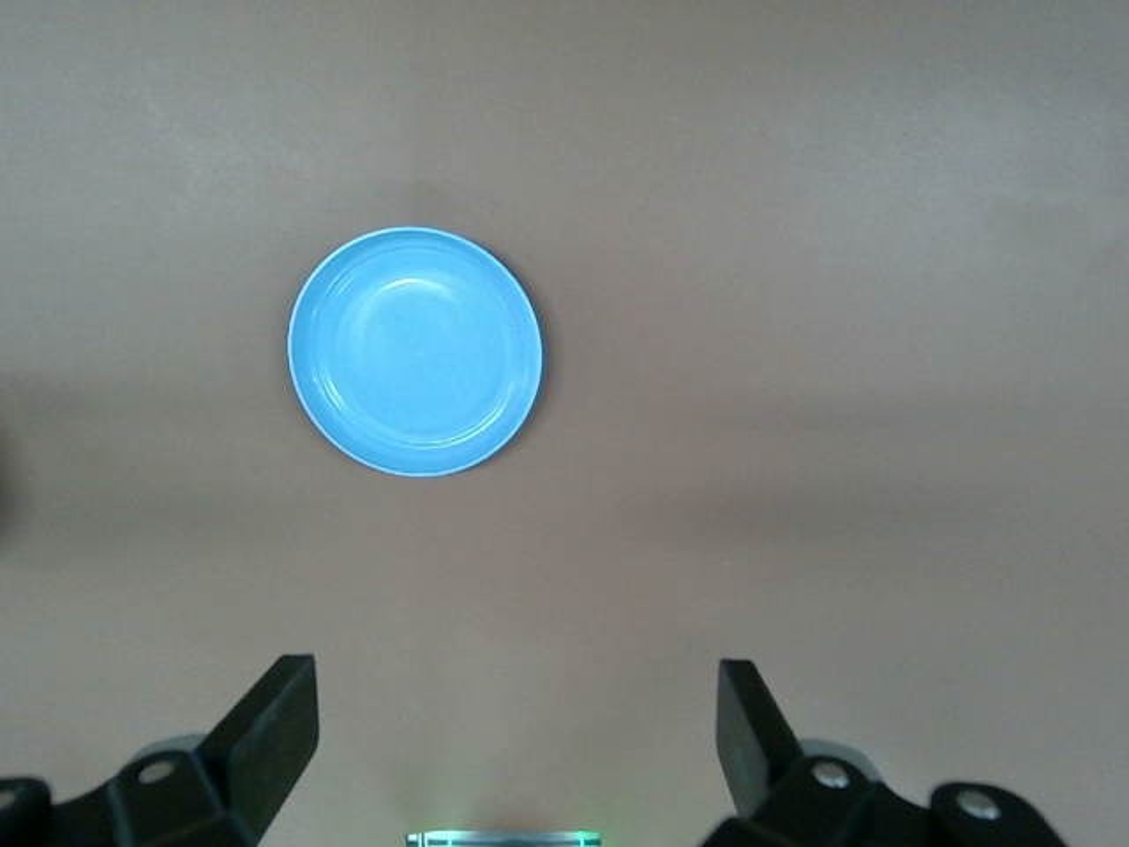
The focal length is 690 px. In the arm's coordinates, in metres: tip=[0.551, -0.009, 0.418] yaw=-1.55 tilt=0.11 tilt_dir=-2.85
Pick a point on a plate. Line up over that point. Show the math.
Plate: pixel (413, 327)
Where the gripper would land: (535, 392)
Offset right in the picture: about -0.096 m
Offset up in the picture: about 0.052 m
Picture right, in the arm's axes = (cos(yaw), sin(yaw)) = (cos(-1.55), sin(-1.55)) = (0.021, -1.000)
Picture up, in the arm's axes = (-sin(yaw), cos(yaw)) = (1.000, 0.021)
Move = offset right * picture right + offset up * picture up = -0.096 * (0.021, -1.000) + 0.052 * (1.000, 0.021) = (0.050, 0.097) m
Goal = tip + move = (0.551, -0.009) + (0.050, 0.097) = (0.601, 0.088) m
Distance to move = sqrt(0.050^2 + 0.097^2) = 0.109 m
Lined up before the move (within 0.02 m)? 0.109 >= 0.02, so no
